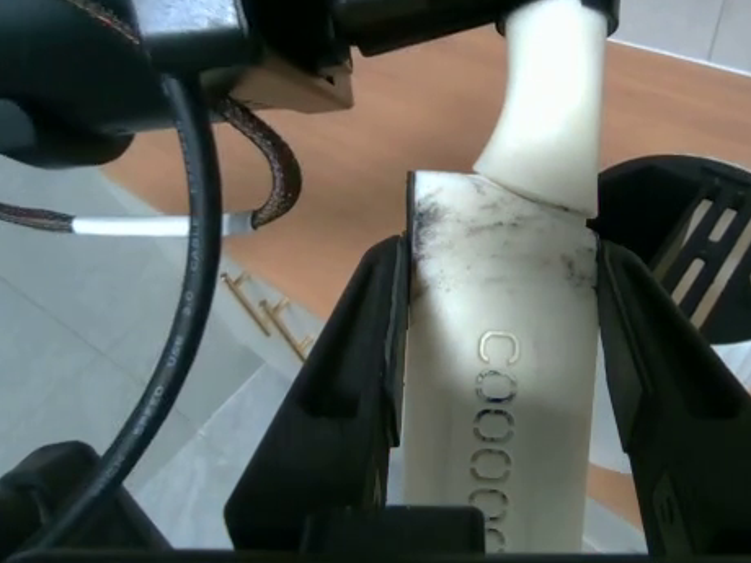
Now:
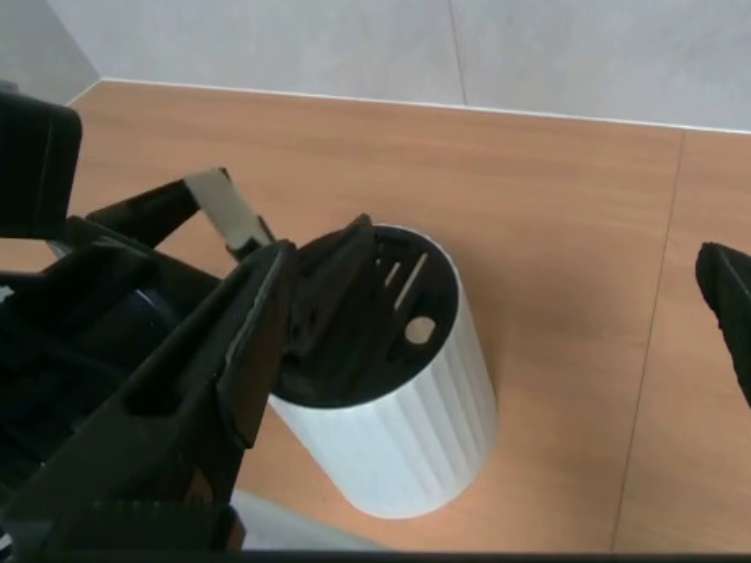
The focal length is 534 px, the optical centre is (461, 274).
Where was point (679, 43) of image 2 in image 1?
out of view
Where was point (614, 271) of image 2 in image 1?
out of view
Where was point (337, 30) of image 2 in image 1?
out of view
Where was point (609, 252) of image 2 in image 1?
out of view
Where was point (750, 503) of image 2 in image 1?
out of view
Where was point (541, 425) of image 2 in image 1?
out of view
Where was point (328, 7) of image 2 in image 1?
out of view
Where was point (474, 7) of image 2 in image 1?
out of view
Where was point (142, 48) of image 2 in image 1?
out of view
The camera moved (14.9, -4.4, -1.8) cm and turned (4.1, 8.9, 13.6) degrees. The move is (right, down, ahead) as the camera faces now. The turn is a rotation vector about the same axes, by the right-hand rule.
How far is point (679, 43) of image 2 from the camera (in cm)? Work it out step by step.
Same point in image 1: out of view, so can't triangulate
Estimated depth ≈ 58.5 cm
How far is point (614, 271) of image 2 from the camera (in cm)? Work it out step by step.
Same point in image 1: out of view, so can't triangulate
Estimated depth ≈ 59.6 cm
